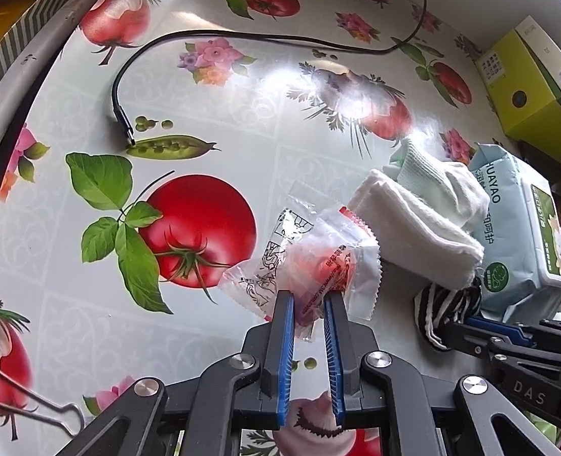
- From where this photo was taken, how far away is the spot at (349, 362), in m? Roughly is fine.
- About 0.08 m from the camera.
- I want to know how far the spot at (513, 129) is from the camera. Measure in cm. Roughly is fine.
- Its depth is about 32 cm.
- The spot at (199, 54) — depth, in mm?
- 211 mm, roughly.
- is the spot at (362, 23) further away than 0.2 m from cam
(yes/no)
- yes
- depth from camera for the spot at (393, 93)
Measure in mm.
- 268 mm.
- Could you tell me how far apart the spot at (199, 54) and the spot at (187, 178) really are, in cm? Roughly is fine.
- My estimate is 11 cm.
